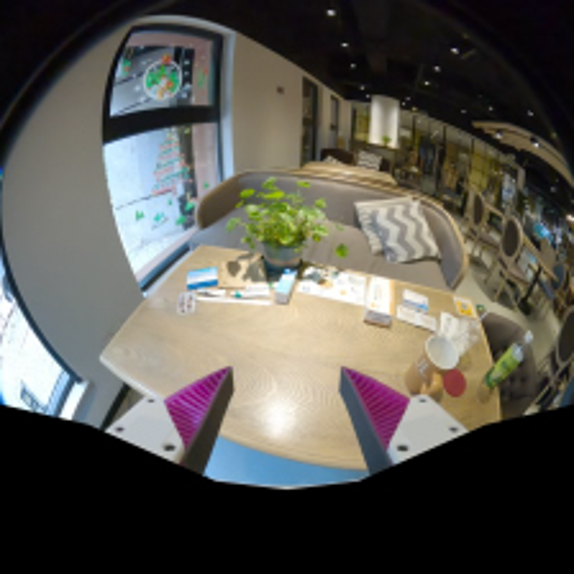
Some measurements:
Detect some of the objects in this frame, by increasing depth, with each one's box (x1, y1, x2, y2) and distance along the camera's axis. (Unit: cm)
- red round lid: [443, 369, 466, 397]; 42.2 cm
- white box: [364, 277, 392, 325]; 56.9 cm
- green potted plant: [226, 177, 328, 269]; 63.6 cm
- light blue box: [274, 269, 297, 302]; 64.1 cm
- patterned cushion: [372, 202, 441, 261]; 122.7 cm
- patterned cushion: [354, 197, 413, 254]; 138.9 cm
- gray sofa: [190, 169, 466, 290]; 149.7 cm
- patterned cushion: [356, 151, 382, 172]; 330.1 cm

